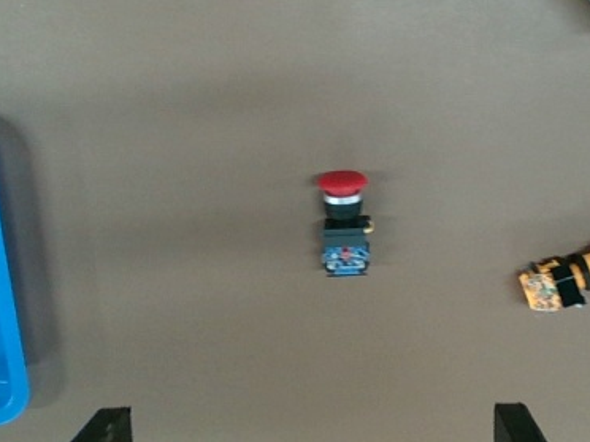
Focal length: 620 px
(1) distance camera the red-capped push button at column 346, row 225
In inches, please. Digits only.
Solution: 18.6
(2) The spot at column 484, row 330 is how far from the camera, in inches? Digits only.
Solution: 20.1
(3) Which sits closer to the camera, the spot at column 256, row 271 or the spot at column 405, row 38, in this frame?
Solution: spot at column 405, row 38
(4) What's the camera depth reading for the spot at column 197, row 5, in inches? Digits only.
Solution: 18.1
(5) Check whether the distance from the camera to the spot at column 22, row 38 is below 8.9 inches.
Solution: no
(6) Need depth of the spot at column 195, row 2 from the camera. In inches, please. Digits only.
Solution: 18.0
(7) If you stretched a string from the red-capped push button at column 346, row 225 straight to the spot at column 197, row 5, how long would it be, in inches? Digits only.
Solution: 7.9
(8) camera to the spot at column 559, row 211 distance pls
In inches, please. Digits only.
Solution: 18.7
